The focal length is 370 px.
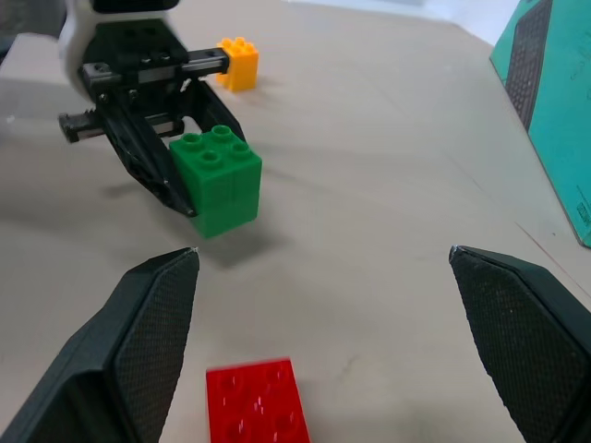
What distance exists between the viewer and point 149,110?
0.195 metres

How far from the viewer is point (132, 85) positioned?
0.176 meters

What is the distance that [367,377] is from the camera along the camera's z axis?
17.2cm

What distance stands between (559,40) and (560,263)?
28.5 centimetres

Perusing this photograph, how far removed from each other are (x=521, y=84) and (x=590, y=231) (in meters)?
0.261

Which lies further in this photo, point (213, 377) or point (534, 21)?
point (534, 21)

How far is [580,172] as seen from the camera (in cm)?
31.0

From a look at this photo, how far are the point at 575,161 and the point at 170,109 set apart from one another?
1.114 feet

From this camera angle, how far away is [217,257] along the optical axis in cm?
21.2

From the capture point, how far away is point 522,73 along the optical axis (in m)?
0.458

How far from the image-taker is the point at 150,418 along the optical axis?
0.220ft

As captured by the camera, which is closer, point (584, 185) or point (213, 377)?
point (213, 377)

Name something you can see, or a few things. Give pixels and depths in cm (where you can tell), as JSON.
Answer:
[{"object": "red cube", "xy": [253, 401], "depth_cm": 12.2}, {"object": "green cube", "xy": [214, 179], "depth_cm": 15.9}, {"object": "yellow-orange cube", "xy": [235, 63]}]

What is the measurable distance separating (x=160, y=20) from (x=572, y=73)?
1.271 ft

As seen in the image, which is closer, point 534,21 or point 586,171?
point 586,171

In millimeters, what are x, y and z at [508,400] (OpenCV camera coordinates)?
(46, 38, 76)

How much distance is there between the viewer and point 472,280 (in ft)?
0.299

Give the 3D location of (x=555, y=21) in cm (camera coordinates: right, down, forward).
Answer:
(30.2, -22.9, 41.2)
